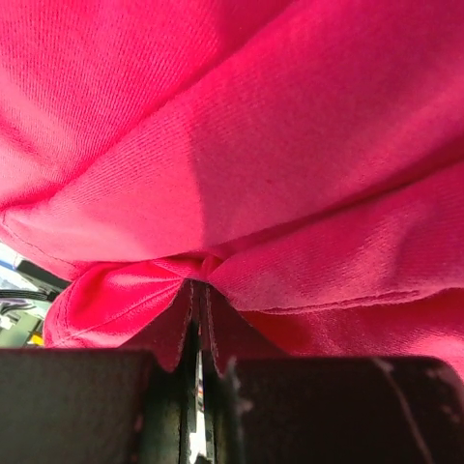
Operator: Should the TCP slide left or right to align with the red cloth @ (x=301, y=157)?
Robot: Relative to the end effector, the red cloth @ (x=301, y=157) falls on the right.
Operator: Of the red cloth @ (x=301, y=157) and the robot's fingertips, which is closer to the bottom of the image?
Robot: The robot's fingertips are closer to the bottom edge than the red cloth @ (x=301, y=157).
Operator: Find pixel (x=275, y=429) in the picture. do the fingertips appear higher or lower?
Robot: The fingertips are higher in the picture.
